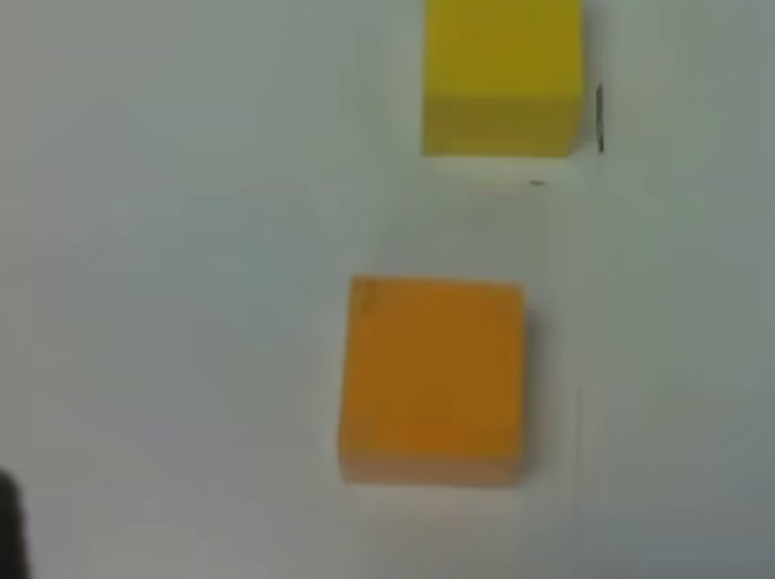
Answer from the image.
Say someone nudges the yellow cube @ (504, 13) straight toward the middle of the picture. Would it slide right or left?
[A] left
[B] right
A
If a level laser beam moves downward across the image from its top, which of the orange block @ (435, 346) or the yellow cube @ (504, 13) does it cross first?
[A] the orange block
[B] the yellow cube
B
